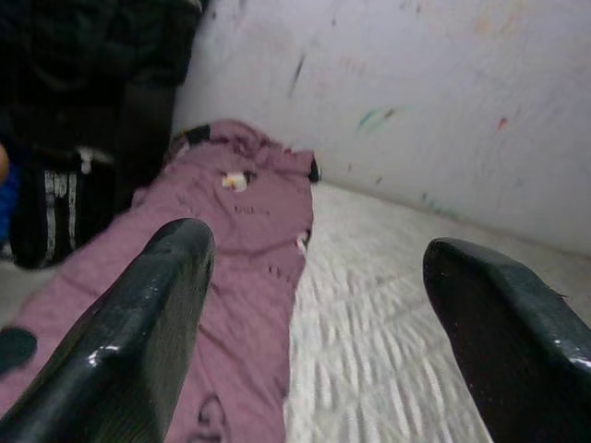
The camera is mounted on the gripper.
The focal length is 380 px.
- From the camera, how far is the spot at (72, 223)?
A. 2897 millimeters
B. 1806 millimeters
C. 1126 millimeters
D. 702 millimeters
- C
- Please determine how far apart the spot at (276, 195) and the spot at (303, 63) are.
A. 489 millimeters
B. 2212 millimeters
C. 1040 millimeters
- A
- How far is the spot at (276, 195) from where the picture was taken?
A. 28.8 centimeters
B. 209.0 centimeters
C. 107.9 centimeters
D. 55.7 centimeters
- C
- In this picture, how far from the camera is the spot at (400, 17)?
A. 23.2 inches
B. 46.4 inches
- B
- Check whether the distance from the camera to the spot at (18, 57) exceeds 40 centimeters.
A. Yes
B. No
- A
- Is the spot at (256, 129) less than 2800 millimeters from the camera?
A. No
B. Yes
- B
